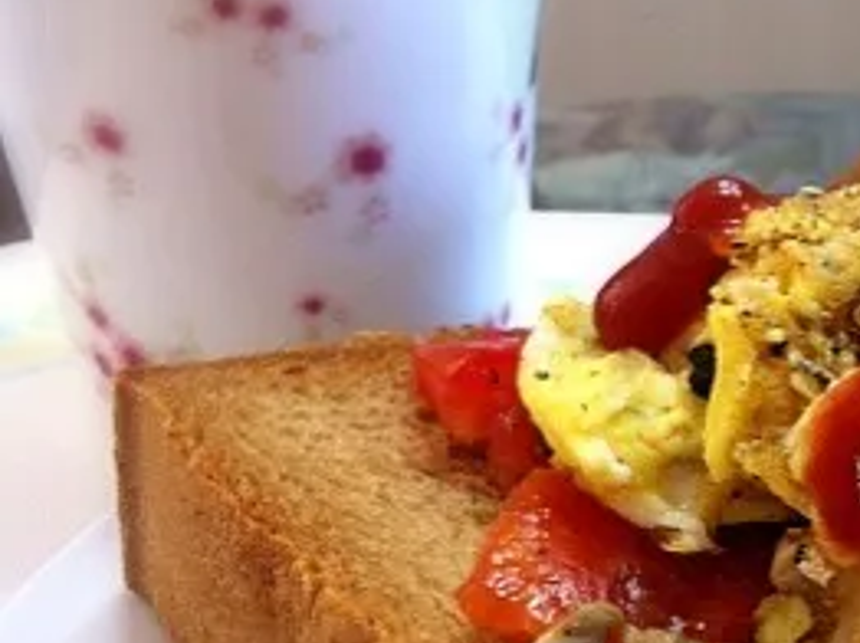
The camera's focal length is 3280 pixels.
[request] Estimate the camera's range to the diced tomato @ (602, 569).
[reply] Its depth is about 11.2 inches.
